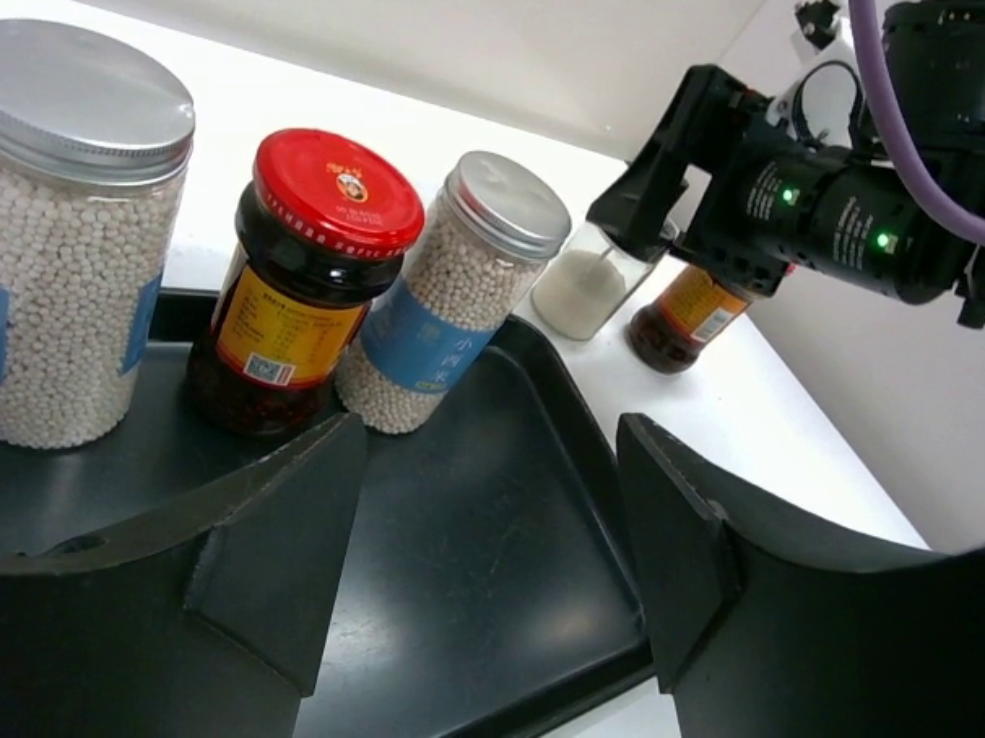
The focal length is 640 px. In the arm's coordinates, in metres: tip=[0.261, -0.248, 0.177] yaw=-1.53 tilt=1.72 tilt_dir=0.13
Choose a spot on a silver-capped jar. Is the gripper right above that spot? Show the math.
Silver-capped jar: at (95, 119)
Spot straight below the gripper: (275, 679)
Offset right in the image ≈ -0.117 m
Offset up in the image ≈ 0.069 m
Image right, in the arm's axes = (cos(yaw), sin(yaw)) = (cos(-1.53), sin(-1.53)) = (0.041, -0.999)
Image up, in the arm's axes = (-sin(yaw), cos(yaw)) = (0.999, 0.041)
Move = offset right × image right + offset up × image up = -0.117 × (0.041, -0.999) + 0.069 × (0.999, 0.041) = (0.064, 0.120) m
Goal = tip + move = (0.261, -0.248) + (0.064, 0.120) = (0.325, -0.128) m
Distance to move = √(0.064² + 0.120²) = 0.136 m
Lined up (within 0.02 m)? 0.136 ≥ 0.02, so no
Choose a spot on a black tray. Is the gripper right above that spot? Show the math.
Black tray: at (490, 615)
Spot straight below the gripper: (275, 679)
Offset right in the image ≈ 0.092 m
Offset up in the image ≈ 0.049 m
Image right, in the arm's axes = (cos(yaw), sin(yaw)) = (cos(-1.53), sin(-1.53)) = (0.041, -0.999)
Image up, in the arm's axes = (-sin(yaw), cos(yaw)) = (0.999, 0.041)
Move = offset right × image right + offset up × image up = 0.092 × (0.041, -0.999) + 0.049 × (0.999, 0.041) = (0.053, -0.090) m
Goal = tip + move = (0.261, -0.248) + (0.053, -0.090) = (0.314, -0.338) m
Distance to move = √(0.053² + (-0.090)²) = 0.104 m
Lined up (within 0.02 m)? 0.104 ≥ 0.02, so no
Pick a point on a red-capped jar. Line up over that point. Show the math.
Red-capped jar: at (330, 218)
Spot straight below the gripper: (275, 679)
Offset right in the image ≈ -0.051 m (measured in the arm's xy plane; from this camera angle, the point appears right of the landing spot)
Offset up in the image ≈ 0.095 m
Image right, in the arm's axes = (cos(yaw), sin(yaw)) = (cos(-1.53), sin(-1.53)) = (0.041, -0.999)
Image up, in the arm's axes = (-sin(yaw), cos(yaw)) = (0.999, 0.041)
Move = offset right × image right + offset up × image up = -0.051 × (0.041, -0.999) + 0.095 × (0.999, 0.041) = (0.093, 0.055) m
Goal = tip + move = (0.261, -0.248) + (0.093, 0.055) = (0.354, -0.193) m
Distance to move = √(0.093² + 0.055²) = 0.108 m
Lined up to begin with (within 0.02 m)? 0.108 ≥ 0.02, so no
